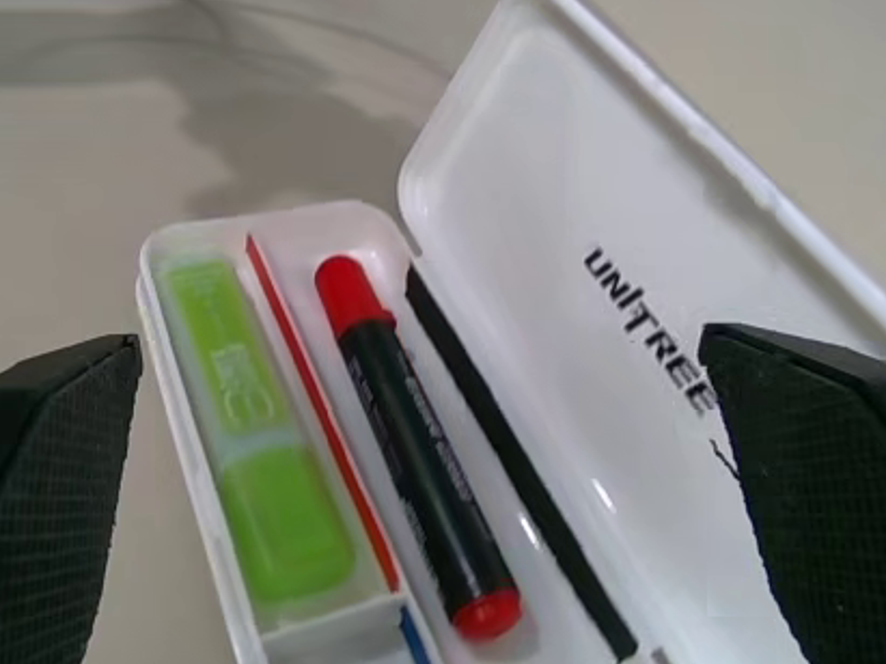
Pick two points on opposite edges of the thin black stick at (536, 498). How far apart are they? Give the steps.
Actual size ≈ 13.1 cm
Edge pixels: (407, 278), (628, 656)
Size in the image = √((628 - 407)² + (656 - 278)²) = 438 px
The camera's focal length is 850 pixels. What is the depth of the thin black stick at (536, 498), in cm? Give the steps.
Distance from the camera = focal length × actual size / size in the image = 850 × 13.1 / 438 = 25.4 cm
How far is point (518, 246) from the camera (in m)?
0.25
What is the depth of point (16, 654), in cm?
6.6
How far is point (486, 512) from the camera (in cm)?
23.9
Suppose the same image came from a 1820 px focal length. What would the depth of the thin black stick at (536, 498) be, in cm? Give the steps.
Distance from the camera = focal length × actual size / size in the image = 1820 × 13.1 / 438 = 54.4 cm
